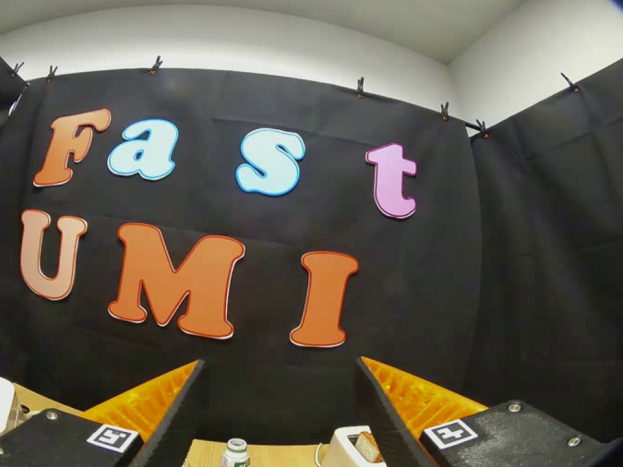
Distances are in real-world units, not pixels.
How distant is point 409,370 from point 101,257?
992 mm

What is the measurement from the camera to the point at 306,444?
2.259 ft

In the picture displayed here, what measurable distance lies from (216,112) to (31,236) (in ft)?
2.50

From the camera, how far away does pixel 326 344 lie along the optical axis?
0.77 meters

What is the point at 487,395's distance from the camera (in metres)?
0.67

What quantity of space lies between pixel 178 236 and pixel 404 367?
802 millimetres

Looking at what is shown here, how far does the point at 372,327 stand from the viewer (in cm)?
81.0

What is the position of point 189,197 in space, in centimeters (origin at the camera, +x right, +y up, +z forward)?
(-33.9, 11.6, 76.9)

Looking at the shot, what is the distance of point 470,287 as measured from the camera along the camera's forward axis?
0.91 metres

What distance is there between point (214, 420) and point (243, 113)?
1.08 m

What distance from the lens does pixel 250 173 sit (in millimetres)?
830

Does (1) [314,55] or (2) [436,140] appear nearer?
(2) [436,140]

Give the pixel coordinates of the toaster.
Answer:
(353,464)

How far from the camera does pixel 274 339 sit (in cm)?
74.4

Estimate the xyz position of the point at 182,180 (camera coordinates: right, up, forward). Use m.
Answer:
(-0.366, 0.173, 0.774)

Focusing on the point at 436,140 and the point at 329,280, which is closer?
the point at 329,280

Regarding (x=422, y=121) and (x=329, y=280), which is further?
(x=422, y=121)

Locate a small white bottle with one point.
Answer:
[235, 466]

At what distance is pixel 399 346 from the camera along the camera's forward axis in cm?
81.3
